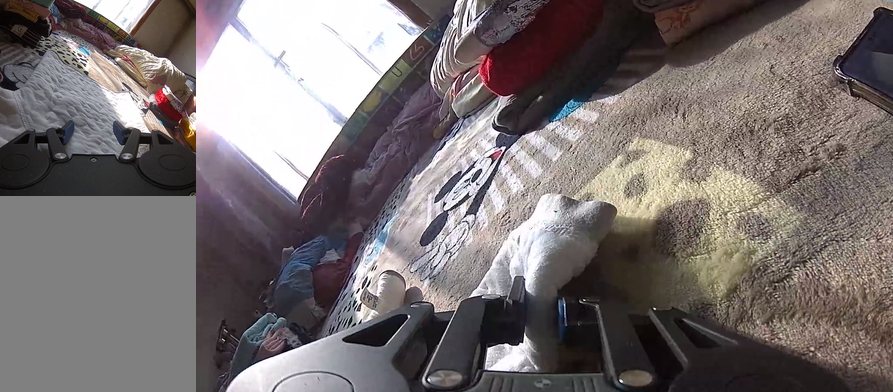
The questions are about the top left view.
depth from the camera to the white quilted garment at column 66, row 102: 18 centimeters.
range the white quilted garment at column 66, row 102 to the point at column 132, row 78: 79 centimeters.
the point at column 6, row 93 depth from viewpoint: 10 centimeters.
